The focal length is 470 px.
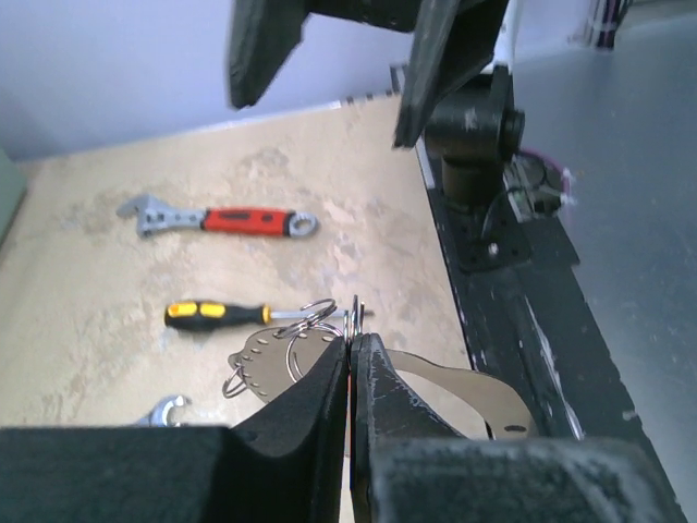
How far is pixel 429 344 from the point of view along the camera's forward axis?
0.413 m

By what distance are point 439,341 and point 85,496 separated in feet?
1.306

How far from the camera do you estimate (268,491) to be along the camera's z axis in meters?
0.047

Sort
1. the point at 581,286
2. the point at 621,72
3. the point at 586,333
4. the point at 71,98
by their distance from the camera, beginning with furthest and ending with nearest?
the point at 71,98, the point at 621,72, the point at 581,286, the point at 586,333

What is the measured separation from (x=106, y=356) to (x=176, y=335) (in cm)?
7.1

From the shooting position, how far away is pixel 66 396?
451 mm

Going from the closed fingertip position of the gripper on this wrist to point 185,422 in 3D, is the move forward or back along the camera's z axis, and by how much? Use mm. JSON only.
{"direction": "forward", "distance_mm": 262}

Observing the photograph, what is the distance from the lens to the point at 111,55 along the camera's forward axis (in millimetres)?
659

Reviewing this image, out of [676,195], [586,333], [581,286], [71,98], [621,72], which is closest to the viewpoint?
[586,333]

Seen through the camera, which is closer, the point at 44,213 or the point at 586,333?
the point at 586,333

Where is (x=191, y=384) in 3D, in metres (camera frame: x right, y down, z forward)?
(-0.142, 0.111, 0.433)

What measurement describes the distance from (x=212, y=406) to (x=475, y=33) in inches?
14.49

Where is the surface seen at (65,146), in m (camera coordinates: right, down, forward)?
(-0.443, -0.181, 0.767)

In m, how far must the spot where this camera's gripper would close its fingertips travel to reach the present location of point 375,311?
0.300

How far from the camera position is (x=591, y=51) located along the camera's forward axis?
640 mm

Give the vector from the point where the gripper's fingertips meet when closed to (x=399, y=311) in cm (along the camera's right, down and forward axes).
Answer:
(4.5, 2.1, 29.3)

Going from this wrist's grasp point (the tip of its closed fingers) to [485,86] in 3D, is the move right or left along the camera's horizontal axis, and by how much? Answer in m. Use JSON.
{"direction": "right", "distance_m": 0.114}

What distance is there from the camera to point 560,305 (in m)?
0.405

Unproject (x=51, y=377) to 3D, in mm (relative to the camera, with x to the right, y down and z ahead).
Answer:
(-285, 112, 468)

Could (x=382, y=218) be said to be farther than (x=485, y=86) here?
Yes

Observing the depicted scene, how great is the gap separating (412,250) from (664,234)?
0.246 m

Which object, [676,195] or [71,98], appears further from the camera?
[71,98]

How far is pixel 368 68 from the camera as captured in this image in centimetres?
68.7

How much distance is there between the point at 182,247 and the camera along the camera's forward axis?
547 millimetres

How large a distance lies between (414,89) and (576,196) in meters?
0.435

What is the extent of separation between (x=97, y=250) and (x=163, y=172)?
0.453ft

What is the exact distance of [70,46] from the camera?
64.6cm
